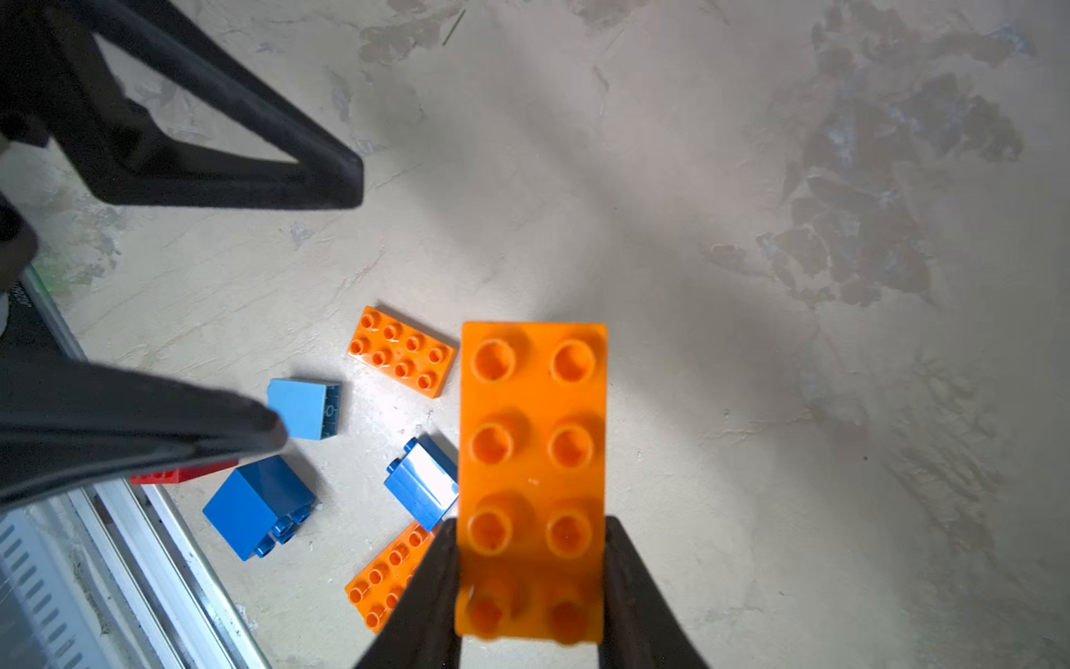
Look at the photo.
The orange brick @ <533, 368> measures 3 cm across.
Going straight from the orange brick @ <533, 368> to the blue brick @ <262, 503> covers 22 cm.
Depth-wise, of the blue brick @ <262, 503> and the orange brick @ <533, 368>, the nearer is the orange brick.
